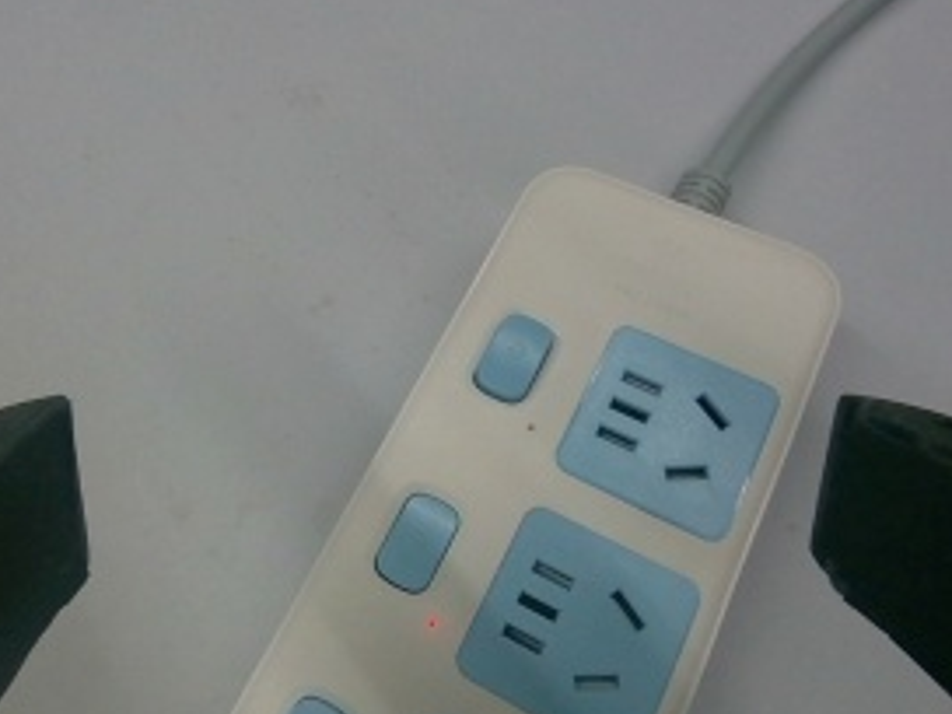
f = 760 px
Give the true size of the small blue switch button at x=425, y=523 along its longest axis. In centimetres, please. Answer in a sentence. The longest side of the small blue switch button at x=425, y=523 is approximately 1.8 cm.
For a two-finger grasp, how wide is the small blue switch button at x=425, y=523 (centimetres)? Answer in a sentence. A gripper closing on the small blue switch button at x=425, y=523 needs an opening of about 1.1 cm.
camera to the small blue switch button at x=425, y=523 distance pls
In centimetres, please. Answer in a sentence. The distance from the camera to the small blue switch button at x=425, y=523 is 14.5 cm.
